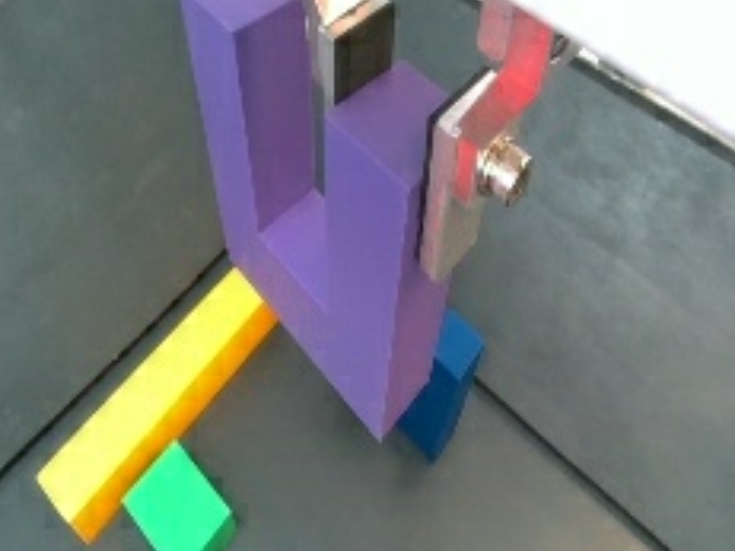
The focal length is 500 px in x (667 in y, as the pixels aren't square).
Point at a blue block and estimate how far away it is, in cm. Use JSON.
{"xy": [434, 415], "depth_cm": 35.2}
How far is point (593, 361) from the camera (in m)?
0.38
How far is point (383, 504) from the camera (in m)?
0.37
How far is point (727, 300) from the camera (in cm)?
35.7
